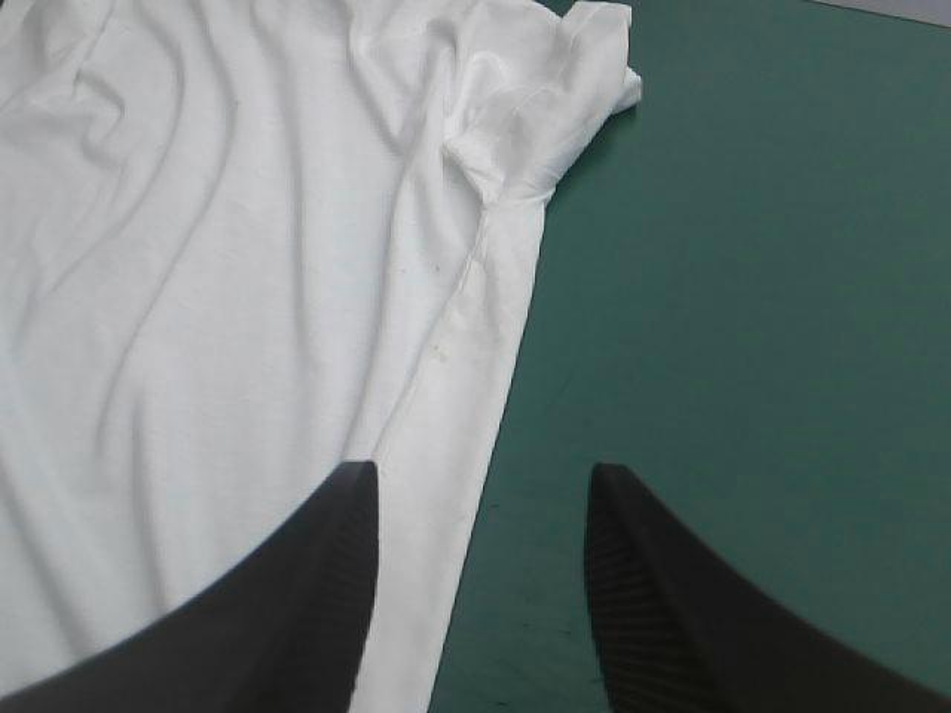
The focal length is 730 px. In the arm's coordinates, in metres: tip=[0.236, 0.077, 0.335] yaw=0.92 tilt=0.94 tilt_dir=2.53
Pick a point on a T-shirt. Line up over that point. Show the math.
T-shirt: at (223, 223)
Where the gripper would land: (496, 698)
Gap right in the picture ~ -0.180 m
Gap up in the picture ~ 0.276 m
Picture right, in the arm's axes = (cos(yaw), sin(yaw)) = (cos(0.92), sin(0.92)) = (0.606, 0.796)
Picture up, in the arm's axes = (-sin(yaw), cos(yaw)) = (-0.796, 0.606)
Move = gap right * picture right + gap up * picture up = -0.180 * (0.606, 0.796) + 0.276 * (-0.796, 0.606) = (-0.329, 0.024) m
Goal = tip + move = (0.236, 0.077) + (-0.329, 0.024) = (-0.093, 0.101) m
Length of the move = sqrt((-0.329)**2 + 0.024**2) = 0.330 m
Lined up already (within 0.02 m)? 0.330 >= 0.02, so no
